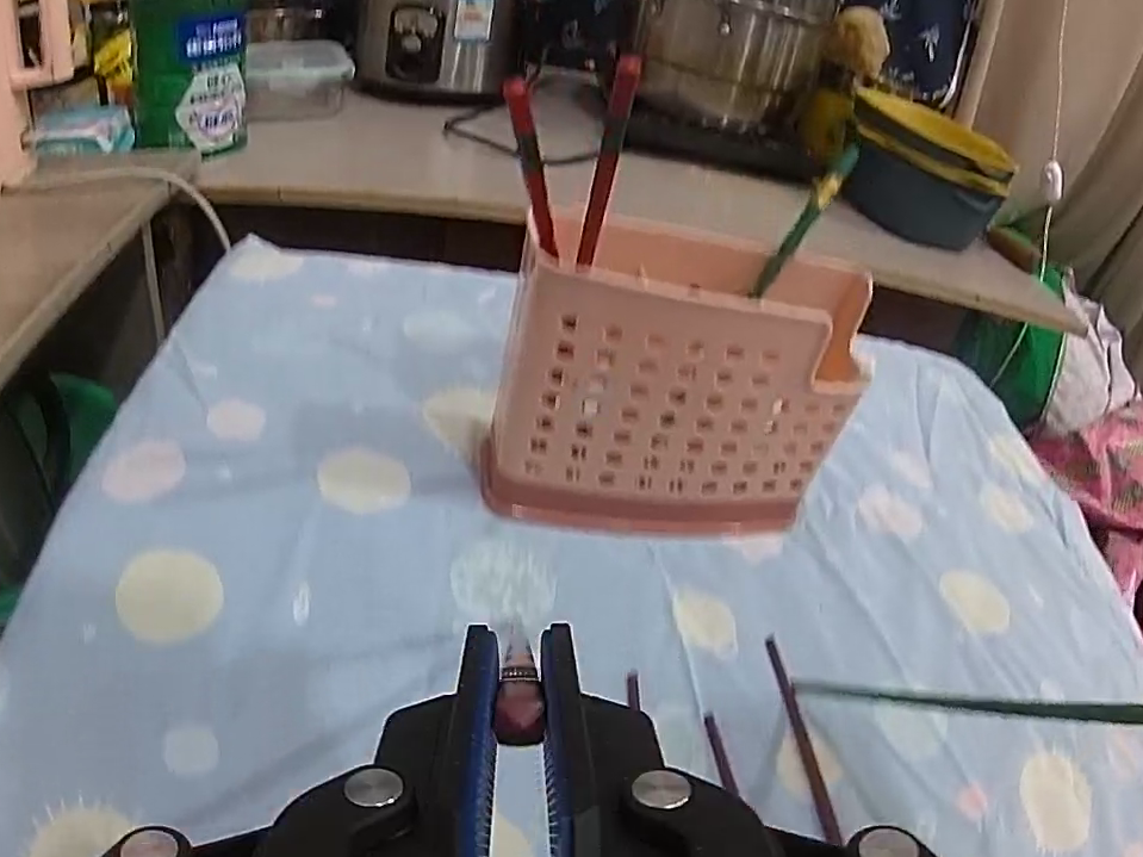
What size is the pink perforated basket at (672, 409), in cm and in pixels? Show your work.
Physical span ~ 15.9 cm
Edge pixels: (651, 532), (713, 237)
Apparent span = sqrt((713 - 651)**2 + (532 - 237)**2) = 301 px
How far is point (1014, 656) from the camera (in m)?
0.349
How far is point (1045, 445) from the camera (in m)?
0.861
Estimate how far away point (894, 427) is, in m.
0.512
